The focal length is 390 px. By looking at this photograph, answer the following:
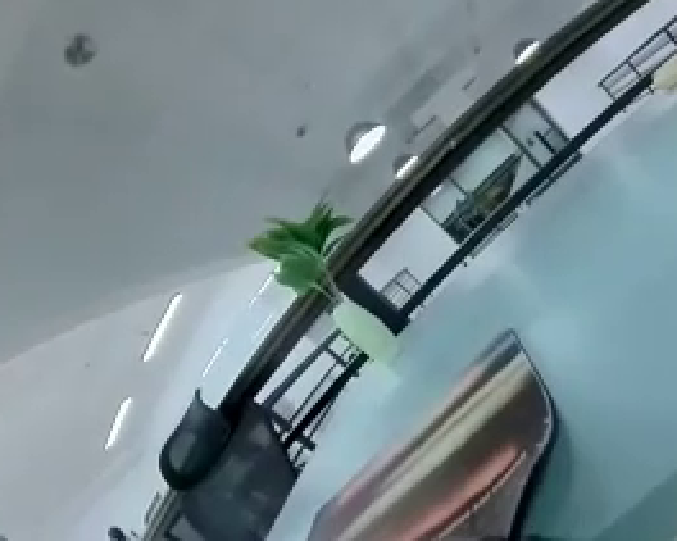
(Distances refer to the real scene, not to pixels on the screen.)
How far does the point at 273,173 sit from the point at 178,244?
8.142 ft

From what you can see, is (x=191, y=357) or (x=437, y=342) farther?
(x=191, y=357)

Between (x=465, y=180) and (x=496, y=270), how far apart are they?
714.0 cm

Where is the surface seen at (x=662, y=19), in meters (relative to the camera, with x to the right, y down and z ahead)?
(3.890, -3.818, 3.732)

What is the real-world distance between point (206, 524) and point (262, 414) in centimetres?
43.9

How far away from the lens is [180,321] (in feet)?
19.85

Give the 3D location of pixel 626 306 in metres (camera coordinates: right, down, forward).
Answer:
(0.126, 0.012, 0.139)

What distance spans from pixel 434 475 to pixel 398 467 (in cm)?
5.8

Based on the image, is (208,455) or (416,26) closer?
(208,455)

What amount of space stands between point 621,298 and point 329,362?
412.9 centimetres

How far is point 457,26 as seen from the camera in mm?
5658

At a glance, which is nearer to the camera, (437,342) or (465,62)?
(437,342)

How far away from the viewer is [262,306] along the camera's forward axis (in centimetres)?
602.8

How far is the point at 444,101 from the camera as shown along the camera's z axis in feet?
21.44

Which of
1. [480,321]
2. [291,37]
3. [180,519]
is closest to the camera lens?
[480,321]

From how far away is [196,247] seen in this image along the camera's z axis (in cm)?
366.6

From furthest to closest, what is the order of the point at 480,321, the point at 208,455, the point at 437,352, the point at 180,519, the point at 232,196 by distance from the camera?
the point at 232,196 > the point at 180,519 > the point at 208,455 > the point at 437,352 > the point at 480,321

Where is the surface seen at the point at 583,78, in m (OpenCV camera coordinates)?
(4.198, -3.931, 6.155)

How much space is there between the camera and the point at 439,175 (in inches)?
36.59

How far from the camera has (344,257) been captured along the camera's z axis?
1.02m

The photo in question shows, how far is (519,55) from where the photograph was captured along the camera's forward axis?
19.411 ft

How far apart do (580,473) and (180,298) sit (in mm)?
6316

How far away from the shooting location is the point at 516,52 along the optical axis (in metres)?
6.03
